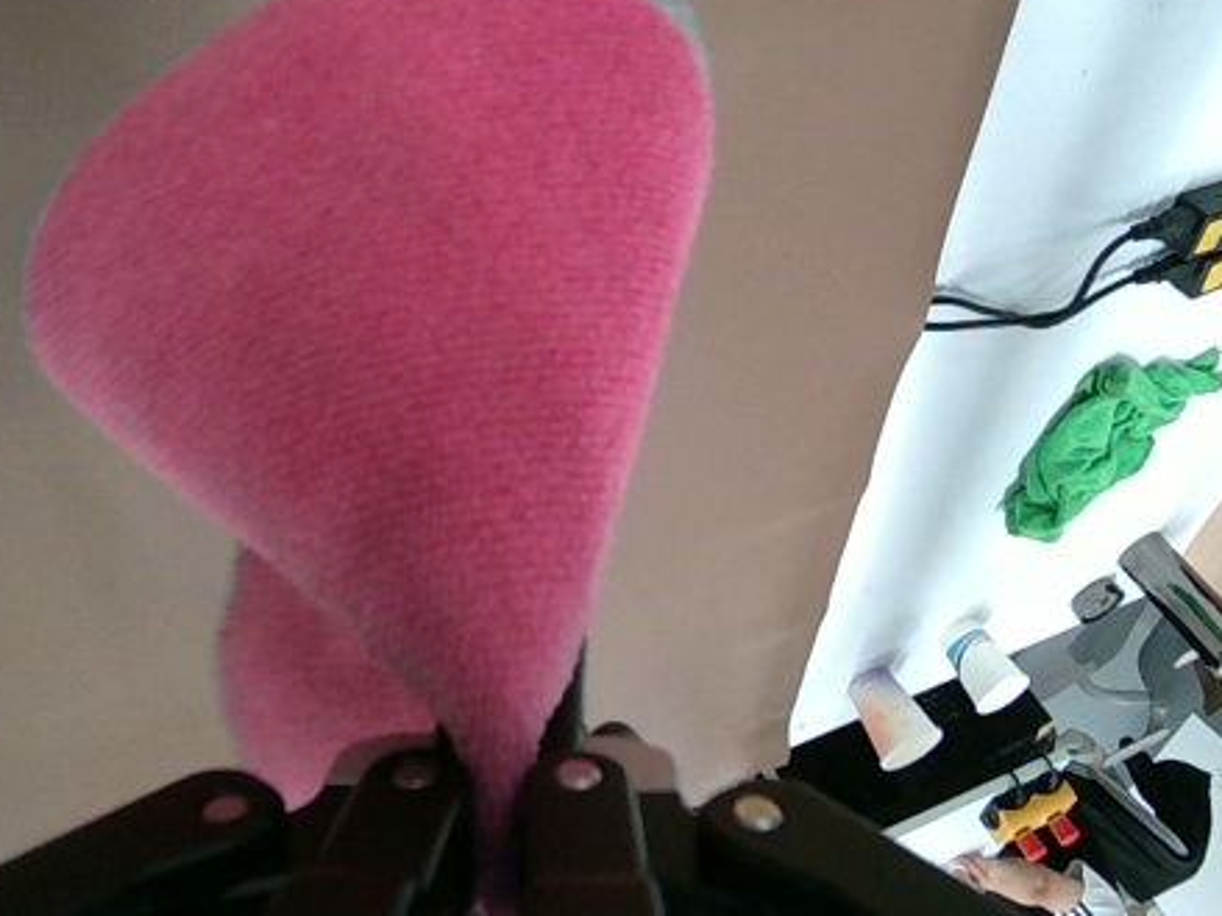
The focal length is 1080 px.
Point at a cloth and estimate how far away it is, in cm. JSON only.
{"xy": [1098, 441], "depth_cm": 95.0}
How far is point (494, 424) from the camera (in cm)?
13.2
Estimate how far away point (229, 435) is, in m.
0.135
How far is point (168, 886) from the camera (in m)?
0.102
